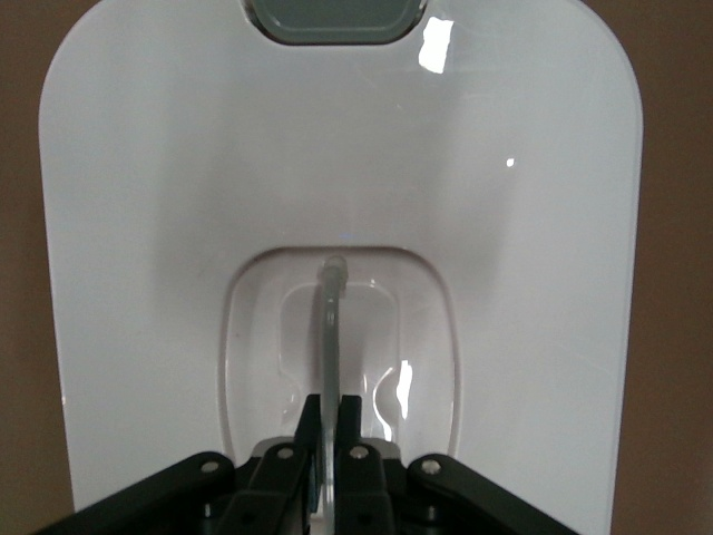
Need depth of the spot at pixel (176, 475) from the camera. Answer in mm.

~107 millimetres

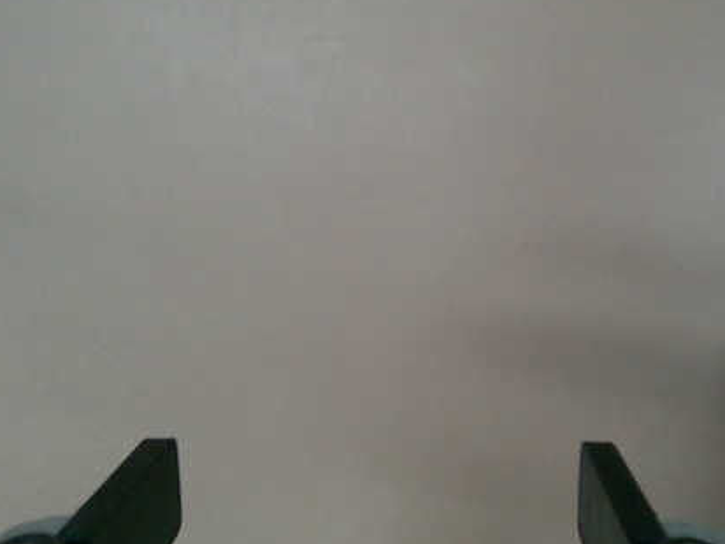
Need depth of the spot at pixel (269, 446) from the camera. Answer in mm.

~673 millimetres

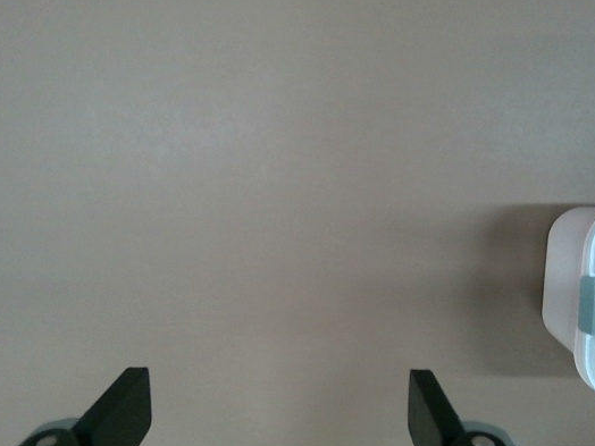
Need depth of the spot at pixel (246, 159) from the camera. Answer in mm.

~634 millimetres

